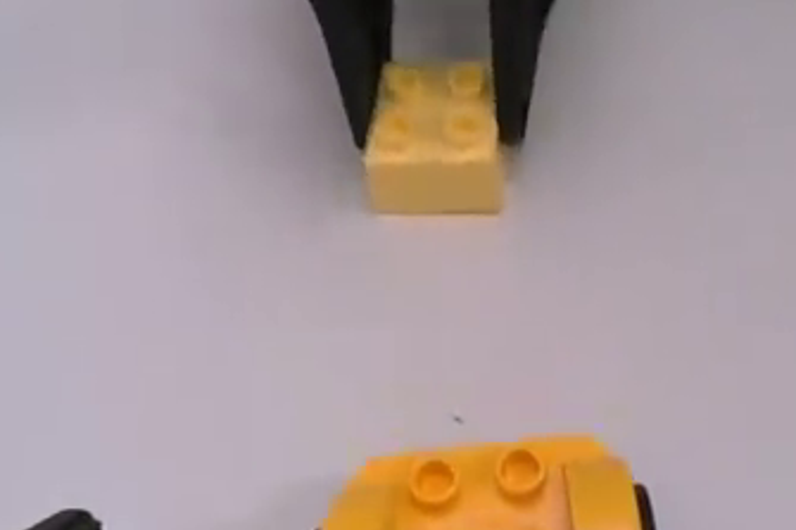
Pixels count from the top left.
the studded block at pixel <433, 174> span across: 3 cm.
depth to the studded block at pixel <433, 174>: 23 cm.
